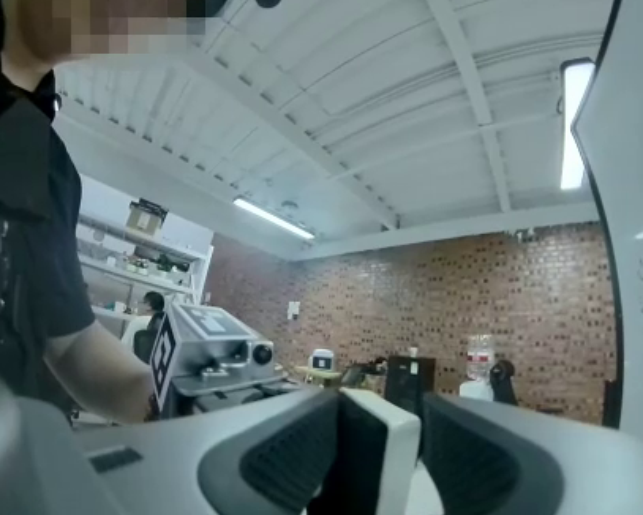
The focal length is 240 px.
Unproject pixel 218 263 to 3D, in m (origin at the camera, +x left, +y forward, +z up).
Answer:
(3.277, 7.654, -0.152)

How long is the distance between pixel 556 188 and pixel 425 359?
2.423m

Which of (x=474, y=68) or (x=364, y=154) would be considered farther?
(x=364, y=154)

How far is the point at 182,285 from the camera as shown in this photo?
2832mm

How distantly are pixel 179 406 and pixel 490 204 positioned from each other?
3152mm

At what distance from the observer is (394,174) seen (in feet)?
8.056

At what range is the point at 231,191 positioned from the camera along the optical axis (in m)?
3.333

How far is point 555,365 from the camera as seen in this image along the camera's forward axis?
135.8cm

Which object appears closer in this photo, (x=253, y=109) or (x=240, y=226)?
(x=253, y=109)

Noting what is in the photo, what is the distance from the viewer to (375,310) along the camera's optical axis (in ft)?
9.923

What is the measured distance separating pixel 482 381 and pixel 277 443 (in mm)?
2247

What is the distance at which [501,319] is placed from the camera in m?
1.879

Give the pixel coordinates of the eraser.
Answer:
(362, 487)

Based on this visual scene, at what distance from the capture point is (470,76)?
3.577ft

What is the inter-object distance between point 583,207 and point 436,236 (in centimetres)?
176.7

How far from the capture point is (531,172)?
174.8 cm

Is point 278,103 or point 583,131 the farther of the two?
point 278,103

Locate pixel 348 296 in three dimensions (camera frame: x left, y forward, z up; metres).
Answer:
(-0.380, 3.444, -0.566)
